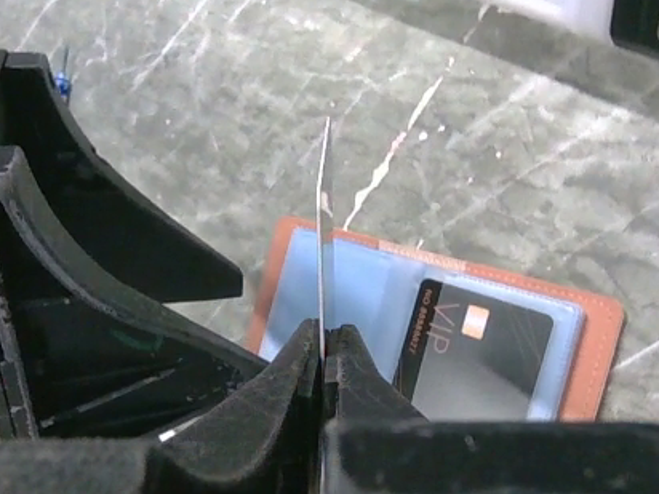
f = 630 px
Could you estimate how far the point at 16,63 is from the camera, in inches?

Roughly 8.3 inches

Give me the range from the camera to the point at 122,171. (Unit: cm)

Roughly 39.4 centimetres

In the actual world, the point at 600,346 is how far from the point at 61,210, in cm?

Roughly 19.8 centimetres

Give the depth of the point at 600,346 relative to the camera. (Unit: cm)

Roughly 20.1 centimetres

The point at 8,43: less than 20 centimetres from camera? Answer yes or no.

No

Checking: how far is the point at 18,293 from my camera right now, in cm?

Roughly 17.9 centimetres

